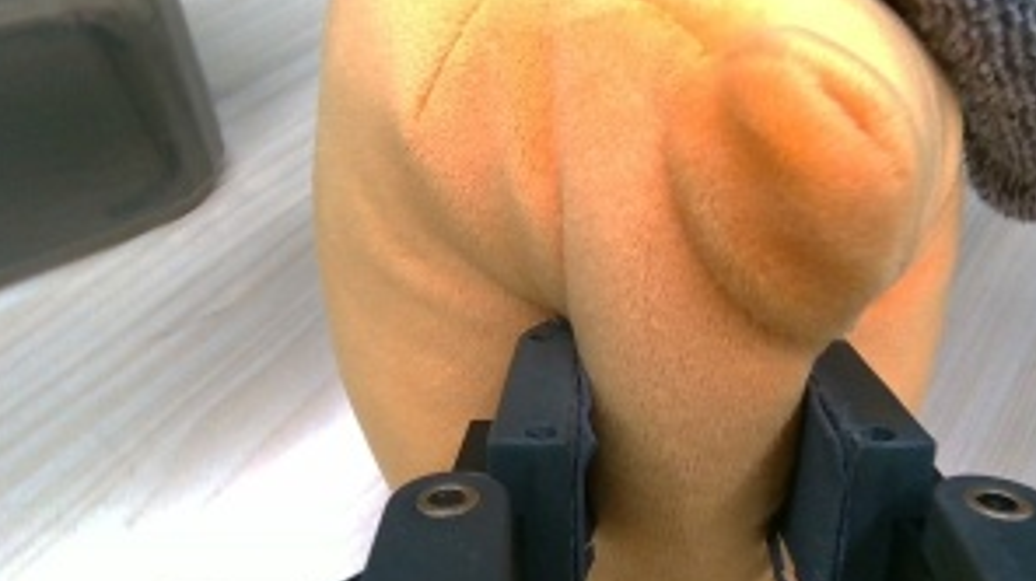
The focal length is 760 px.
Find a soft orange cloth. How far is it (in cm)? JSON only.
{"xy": [642, 131], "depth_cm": 7.9}
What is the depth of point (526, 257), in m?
0.092
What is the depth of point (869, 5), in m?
0.080
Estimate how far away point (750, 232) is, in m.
0.077
